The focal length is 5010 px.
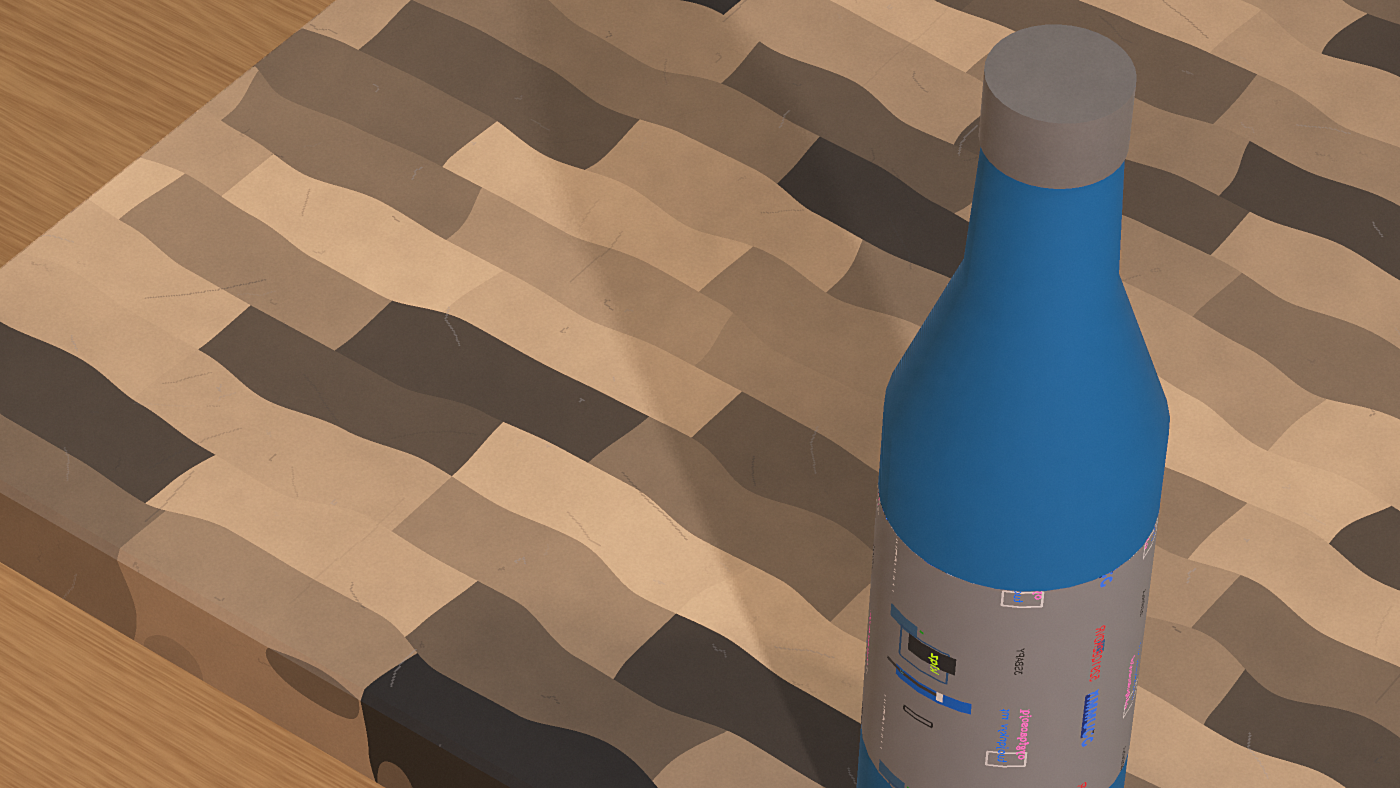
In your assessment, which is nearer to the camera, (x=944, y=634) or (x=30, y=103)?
(x=944, y=634)

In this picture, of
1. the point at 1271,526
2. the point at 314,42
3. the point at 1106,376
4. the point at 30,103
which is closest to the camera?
the point at 1106,376

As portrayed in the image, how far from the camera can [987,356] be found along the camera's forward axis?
3.331 ft

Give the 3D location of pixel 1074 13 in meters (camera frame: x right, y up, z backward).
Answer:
(0.102, 0.103, -1.358)

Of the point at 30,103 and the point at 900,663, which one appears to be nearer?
the point at 900,663

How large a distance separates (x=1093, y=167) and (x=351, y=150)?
1.210 feet

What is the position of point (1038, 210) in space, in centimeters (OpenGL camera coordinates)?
(6.7, 3.6, -99.0)

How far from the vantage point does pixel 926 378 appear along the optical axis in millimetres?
1030

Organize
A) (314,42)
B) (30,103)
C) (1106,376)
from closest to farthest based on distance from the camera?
1. (1106,376)
2. (314,42)
3. (30,103)

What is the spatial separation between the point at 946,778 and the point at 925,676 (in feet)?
0.096

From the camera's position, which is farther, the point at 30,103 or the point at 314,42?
the point at 30,103

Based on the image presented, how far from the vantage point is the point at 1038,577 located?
1040 mm

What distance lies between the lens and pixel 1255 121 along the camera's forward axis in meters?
1.328

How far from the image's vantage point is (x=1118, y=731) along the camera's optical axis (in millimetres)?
1093

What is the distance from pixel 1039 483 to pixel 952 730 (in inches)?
3.03

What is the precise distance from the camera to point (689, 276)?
127.9 centimetres

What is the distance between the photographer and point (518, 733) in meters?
1.165

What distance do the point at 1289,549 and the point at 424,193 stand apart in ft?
0.812

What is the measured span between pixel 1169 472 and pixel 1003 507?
0.212 meters

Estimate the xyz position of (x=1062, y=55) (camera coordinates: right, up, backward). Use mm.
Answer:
(72, 67, -987)

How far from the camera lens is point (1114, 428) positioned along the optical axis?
3.363ft

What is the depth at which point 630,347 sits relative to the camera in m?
1.259

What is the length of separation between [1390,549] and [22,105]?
1173mm
